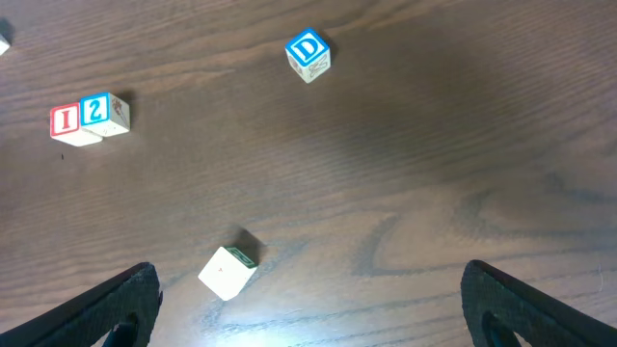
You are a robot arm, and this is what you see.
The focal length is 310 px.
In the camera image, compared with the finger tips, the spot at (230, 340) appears lower.
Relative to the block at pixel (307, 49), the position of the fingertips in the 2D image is lower.
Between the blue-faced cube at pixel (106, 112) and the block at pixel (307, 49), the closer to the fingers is the block.
